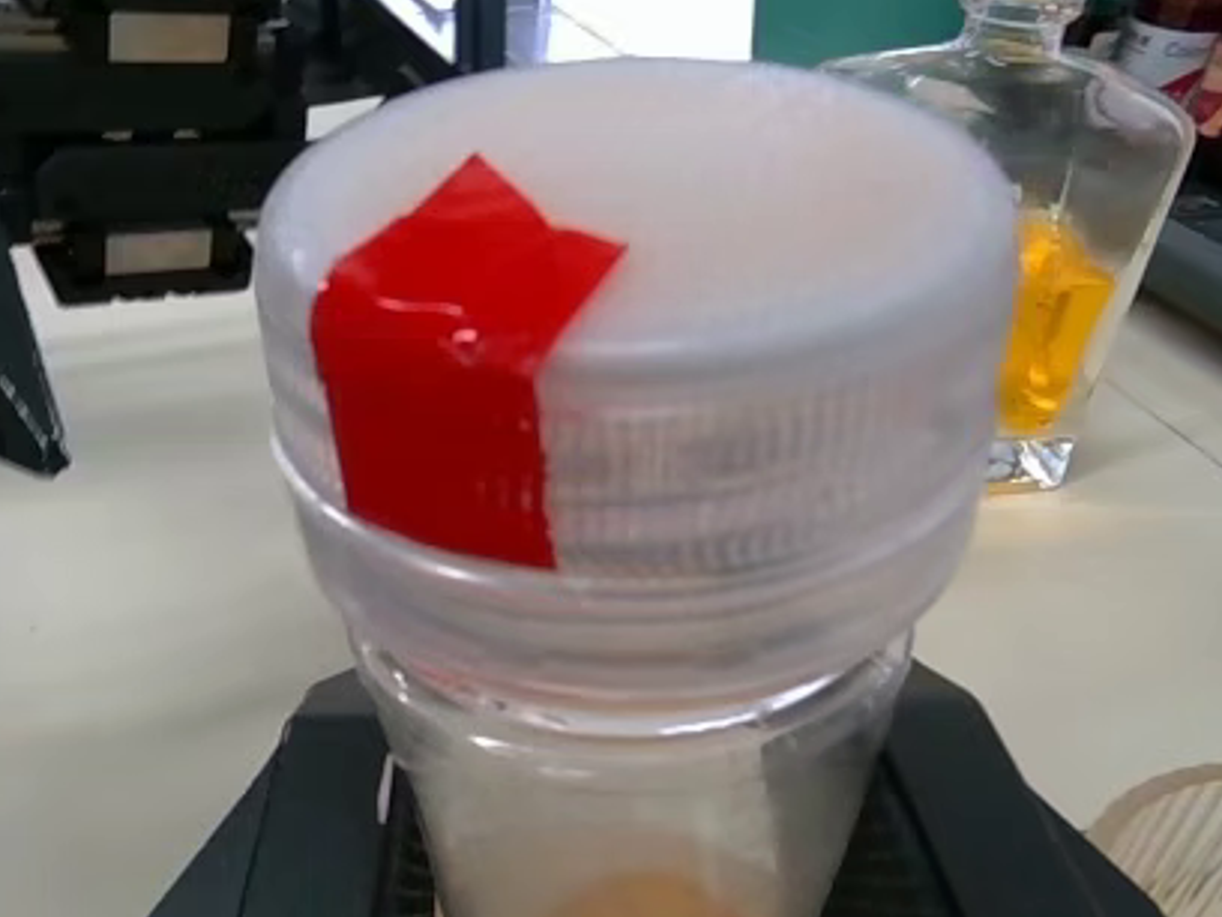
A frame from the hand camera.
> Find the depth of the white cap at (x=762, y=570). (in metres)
0.055
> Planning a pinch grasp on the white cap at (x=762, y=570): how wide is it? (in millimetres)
36
